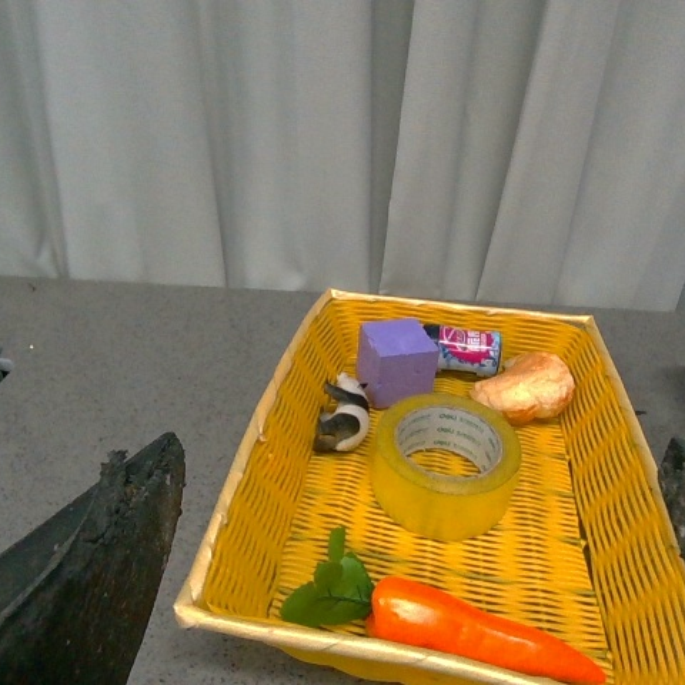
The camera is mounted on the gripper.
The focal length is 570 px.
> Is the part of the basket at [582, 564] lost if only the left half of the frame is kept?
yes
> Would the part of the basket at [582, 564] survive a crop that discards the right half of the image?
no
